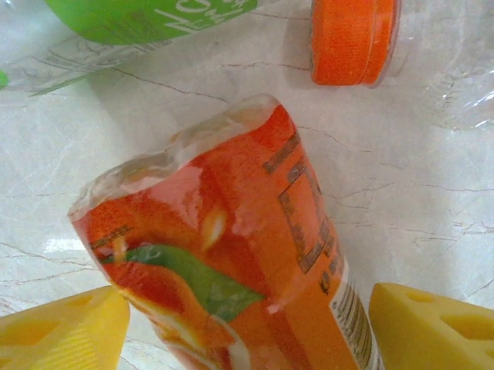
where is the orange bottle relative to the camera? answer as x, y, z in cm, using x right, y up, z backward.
(-0.2, -1.6, -5.8)
